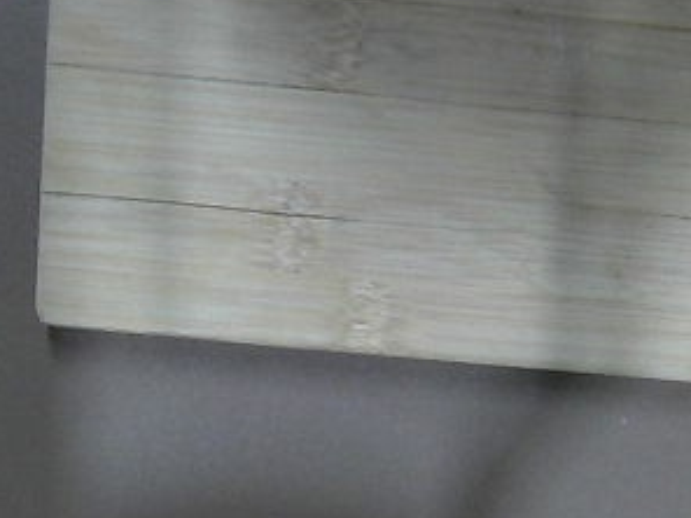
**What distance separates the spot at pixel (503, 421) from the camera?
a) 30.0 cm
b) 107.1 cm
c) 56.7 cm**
a)

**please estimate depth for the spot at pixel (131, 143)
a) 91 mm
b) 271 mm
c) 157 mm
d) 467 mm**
b)

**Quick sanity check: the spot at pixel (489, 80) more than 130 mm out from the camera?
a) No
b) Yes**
b)

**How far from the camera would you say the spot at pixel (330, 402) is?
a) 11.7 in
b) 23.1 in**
a)

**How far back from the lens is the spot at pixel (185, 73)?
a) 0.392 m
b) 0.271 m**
b)

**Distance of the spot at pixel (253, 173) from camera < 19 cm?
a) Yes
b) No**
b)

